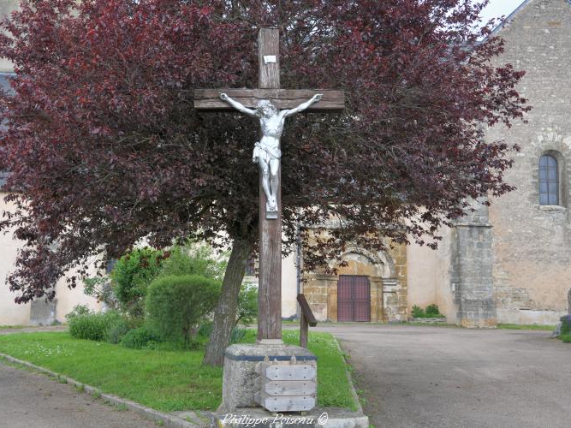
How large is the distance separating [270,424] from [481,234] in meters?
17.9

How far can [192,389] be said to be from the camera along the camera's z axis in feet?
24.9

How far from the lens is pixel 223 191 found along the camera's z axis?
8.01 metres

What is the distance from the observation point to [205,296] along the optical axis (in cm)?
1207

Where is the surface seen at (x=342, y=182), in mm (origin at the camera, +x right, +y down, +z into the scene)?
(763, -416, 8319)

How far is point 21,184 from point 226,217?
2.80 meters

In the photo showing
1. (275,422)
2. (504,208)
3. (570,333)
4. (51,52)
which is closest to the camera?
(275,422)

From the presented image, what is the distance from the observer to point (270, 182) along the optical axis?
241 inches

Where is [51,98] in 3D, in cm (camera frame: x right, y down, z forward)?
(-276, -136, 731)

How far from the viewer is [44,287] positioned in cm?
881

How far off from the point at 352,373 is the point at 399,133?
4057 mm

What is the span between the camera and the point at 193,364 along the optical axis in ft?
31.0

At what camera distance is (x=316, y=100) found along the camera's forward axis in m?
6.51

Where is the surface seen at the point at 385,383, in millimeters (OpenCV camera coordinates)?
(1466, 2489, 9159)

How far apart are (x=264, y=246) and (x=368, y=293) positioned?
18.7m

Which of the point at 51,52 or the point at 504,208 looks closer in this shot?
the point at 51,52

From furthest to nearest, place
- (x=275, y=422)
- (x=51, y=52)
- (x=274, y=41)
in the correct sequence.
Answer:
(x=51, y=52), (x=274, y=41), (x=275, y=422)

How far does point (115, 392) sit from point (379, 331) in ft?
40.5

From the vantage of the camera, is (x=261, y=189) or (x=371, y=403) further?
(x=371, y=403)

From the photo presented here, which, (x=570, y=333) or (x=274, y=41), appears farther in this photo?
(x=570, y=333)

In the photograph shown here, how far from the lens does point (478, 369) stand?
10.7 meters

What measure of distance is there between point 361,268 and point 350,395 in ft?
56.4

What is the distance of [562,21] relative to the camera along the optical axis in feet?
76.1
